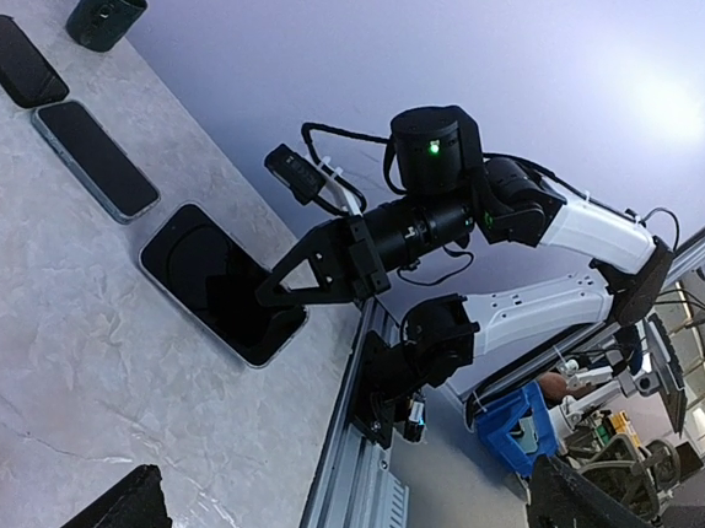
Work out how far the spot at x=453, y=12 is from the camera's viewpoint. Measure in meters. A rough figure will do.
0.57 meters.
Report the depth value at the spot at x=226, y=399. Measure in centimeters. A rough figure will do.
34 centimeters.
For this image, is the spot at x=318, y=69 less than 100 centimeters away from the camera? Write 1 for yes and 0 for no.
1
